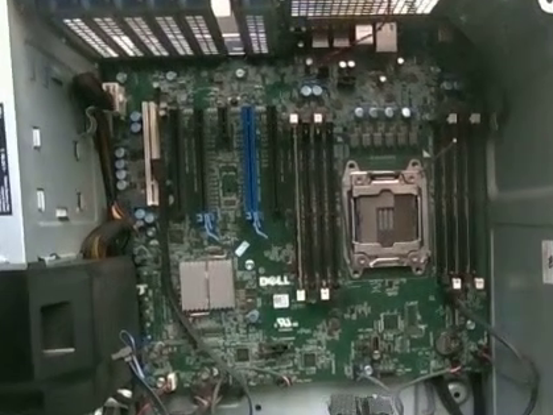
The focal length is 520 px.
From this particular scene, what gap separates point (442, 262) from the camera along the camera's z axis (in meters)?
0.45

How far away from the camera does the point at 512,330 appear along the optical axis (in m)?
0.40

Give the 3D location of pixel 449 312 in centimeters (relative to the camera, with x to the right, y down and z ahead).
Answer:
(15.4, 9.4, 44.5)

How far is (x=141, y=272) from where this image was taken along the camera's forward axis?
45.4 centimetres

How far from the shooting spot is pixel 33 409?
1.042 ft

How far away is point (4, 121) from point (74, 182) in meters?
0.09

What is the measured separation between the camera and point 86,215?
40.8 centimetres

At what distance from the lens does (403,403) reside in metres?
0.46

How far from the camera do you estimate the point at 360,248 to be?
1.458 ft

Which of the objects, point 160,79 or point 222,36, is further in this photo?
point 160,79

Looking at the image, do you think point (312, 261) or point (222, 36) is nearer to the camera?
point (222, 36)

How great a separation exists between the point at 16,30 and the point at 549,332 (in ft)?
1.27

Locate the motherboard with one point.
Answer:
(302, 252)

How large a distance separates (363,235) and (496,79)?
17.0 centimetres

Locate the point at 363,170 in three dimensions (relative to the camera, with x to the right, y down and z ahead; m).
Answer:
(0.076, -0.032, 0.450)

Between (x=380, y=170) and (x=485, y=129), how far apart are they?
9.9 centimetres

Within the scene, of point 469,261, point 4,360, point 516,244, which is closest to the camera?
point 4,360

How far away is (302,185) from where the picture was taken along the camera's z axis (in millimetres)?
450
